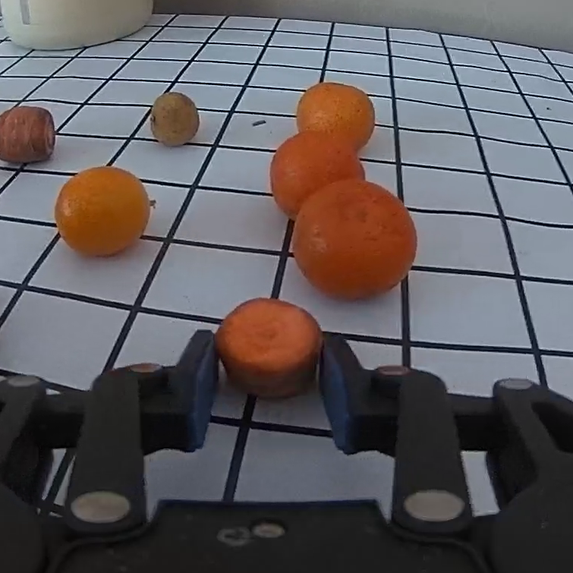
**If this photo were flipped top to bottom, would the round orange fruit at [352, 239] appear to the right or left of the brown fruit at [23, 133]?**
right

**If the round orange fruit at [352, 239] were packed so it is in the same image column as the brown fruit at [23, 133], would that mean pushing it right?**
no

